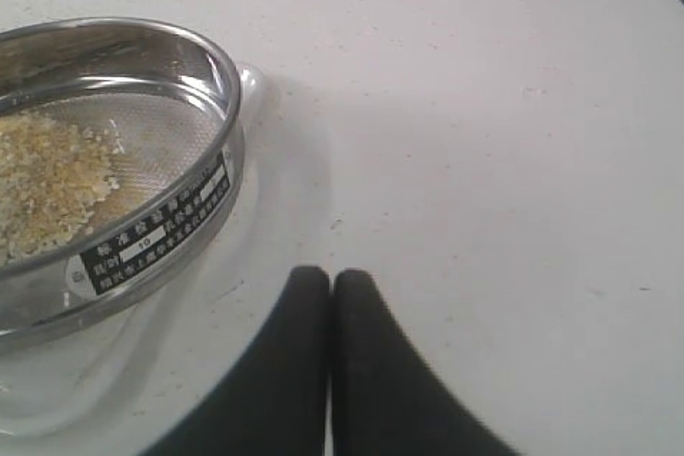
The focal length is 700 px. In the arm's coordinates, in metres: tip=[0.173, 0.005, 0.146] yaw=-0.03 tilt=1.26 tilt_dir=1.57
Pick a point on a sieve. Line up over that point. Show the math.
Sieve: pixel (153, 85)
Going straight down, the gripper lands: below the picture
Gap right in the picture ≈ -0.118 m
Gap up in the picture ≈ 0.283 m
Picture right, in the arm's axes = (cos(yaw), sin(yaw)) = (cos(-0.03), sin(-0.03)) = (1.000, -0.030)
Picture up, in the arm's axes = (-sin(yaw), cos(yaw)) = (0.030, 1.000)
Move = gap right · picture right + gap up · picture up = -0.118 · (1.000, -0.030) + 0.283 · (0.030, 1.000) = (-0.110, 0.287) m
Goal = tip + move = (0.173, 0.005) + (-0.110, 0.287) = (0.063, 0.292) m
Distance to move = √((-0.110)² + 0.287²) = 0.307 m
Lined up before moving (within 0.02 m)? 0.307 ≥ 0.02, so no
